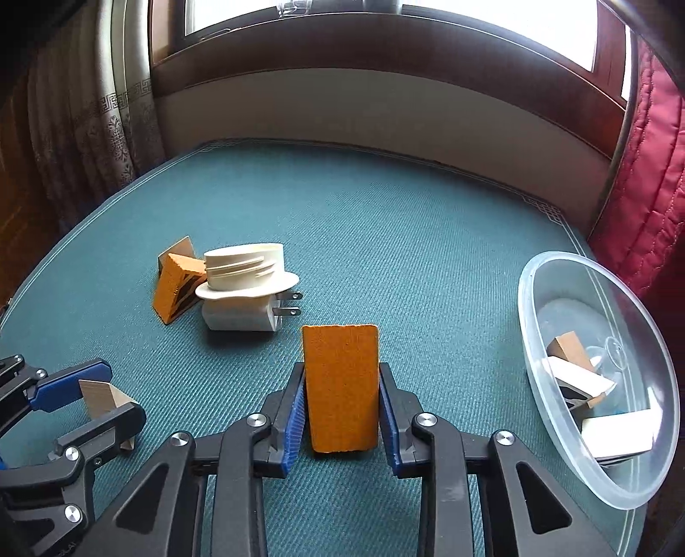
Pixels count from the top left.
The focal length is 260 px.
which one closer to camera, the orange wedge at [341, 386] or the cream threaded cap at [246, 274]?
The orange wedge

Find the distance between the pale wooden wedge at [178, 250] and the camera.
171 mm

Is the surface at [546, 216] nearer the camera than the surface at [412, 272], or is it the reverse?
The surface at [412, 272]

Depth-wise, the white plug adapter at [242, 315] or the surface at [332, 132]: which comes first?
The white plug adapter at [242, 315]

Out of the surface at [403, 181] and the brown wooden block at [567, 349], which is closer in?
The brown wooden block at [567, 349]

